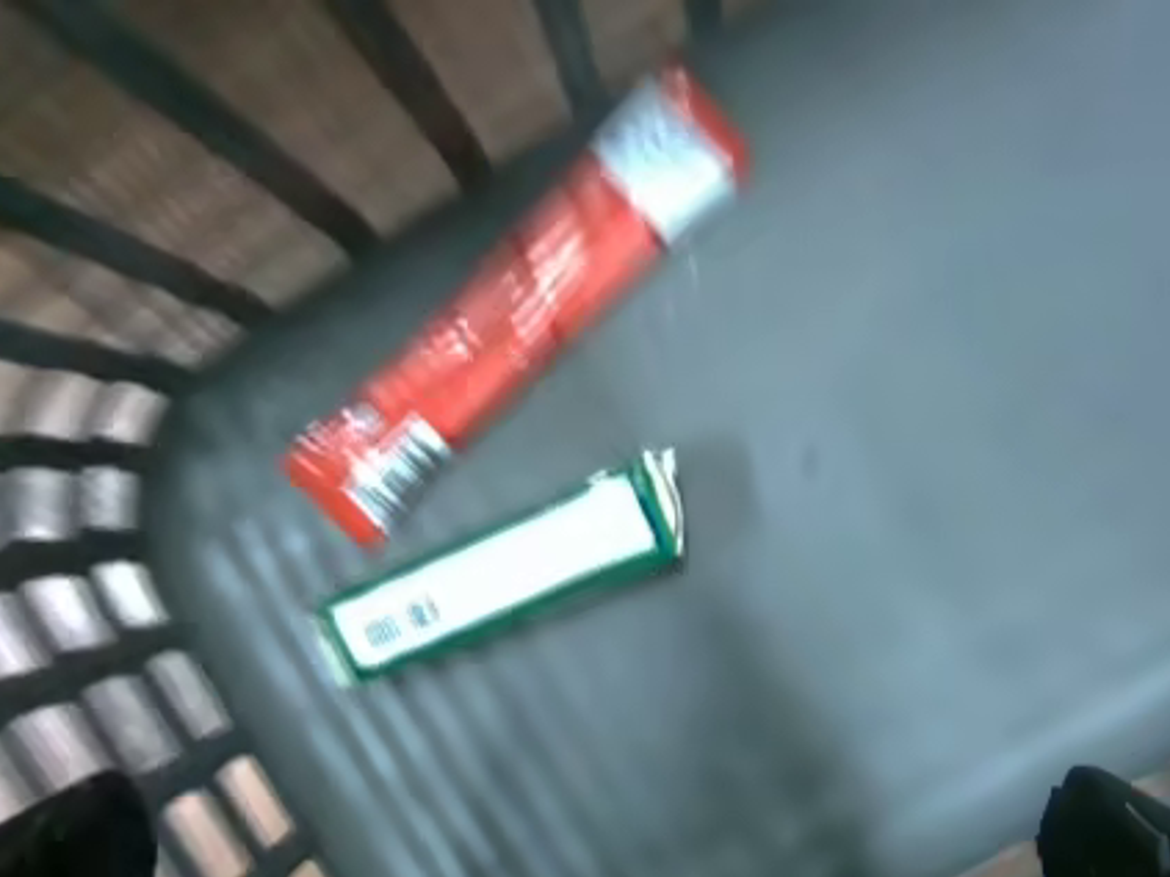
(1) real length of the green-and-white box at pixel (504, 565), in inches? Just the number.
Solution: 4
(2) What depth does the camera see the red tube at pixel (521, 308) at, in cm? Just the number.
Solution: 25
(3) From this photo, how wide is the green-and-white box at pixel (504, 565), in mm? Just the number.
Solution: 25
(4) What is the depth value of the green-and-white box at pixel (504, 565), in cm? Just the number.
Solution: 23
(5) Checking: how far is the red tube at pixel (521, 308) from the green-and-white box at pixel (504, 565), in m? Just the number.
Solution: 0.07
